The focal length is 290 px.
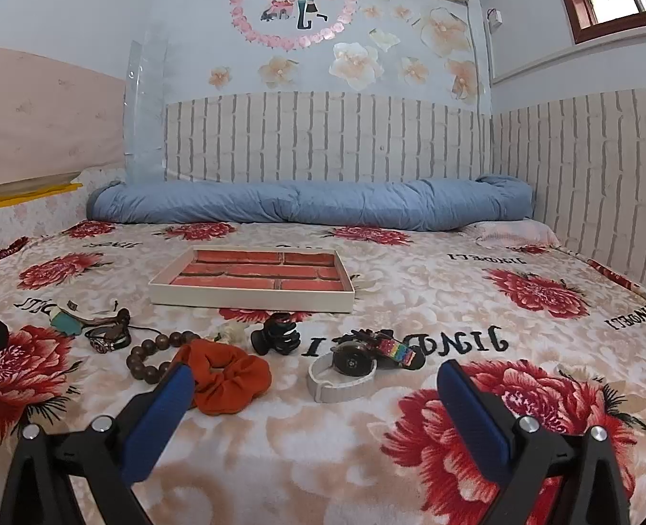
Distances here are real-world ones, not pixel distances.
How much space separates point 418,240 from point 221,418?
0.865 m

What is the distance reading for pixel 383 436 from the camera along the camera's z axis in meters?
0.205

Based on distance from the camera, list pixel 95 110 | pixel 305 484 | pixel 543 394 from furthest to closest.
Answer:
pixel 95 110 > pixel 543 394 > pixel 305 484

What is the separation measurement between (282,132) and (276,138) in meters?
0.046

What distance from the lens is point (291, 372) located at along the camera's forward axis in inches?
11.52

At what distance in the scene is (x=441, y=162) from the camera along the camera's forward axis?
1.449 m

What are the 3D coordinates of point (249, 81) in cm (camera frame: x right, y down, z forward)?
(-37.8, -96.7, 131.6)

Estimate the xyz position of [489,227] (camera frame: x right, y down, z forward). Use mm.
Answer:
(626, -138, 979)

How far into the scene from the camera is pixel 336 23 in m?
1.211

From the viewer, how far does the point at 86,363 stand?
0.822 feet

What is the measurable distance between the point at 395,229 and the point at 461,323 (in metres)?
0.720

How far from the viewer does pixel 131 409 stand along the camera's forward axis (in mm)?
64

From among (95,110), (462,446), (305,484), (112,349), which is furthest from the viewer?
(95,110)

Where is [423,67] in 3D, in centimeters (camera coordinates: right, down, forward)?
(55.3, -107.5, 128.5)

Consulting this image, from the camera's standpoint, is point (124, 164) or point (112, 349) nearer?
point (112, 349)

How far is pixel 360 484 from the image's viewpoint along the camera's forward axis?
15.9cm

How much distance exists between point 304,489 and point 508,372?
26.5cm

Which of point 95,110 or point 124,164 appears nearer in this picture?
point 95,110

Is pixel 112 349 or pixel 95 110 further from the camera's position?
pixel 95 110

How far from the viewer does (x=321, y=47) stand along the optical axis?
4.135ft

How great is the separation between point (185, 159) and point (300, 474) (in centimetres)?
164.0

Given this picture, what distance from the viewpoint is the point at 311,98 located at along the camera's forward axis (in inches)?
53.33

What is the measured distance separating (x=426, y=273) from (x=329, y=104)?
3.753 ft
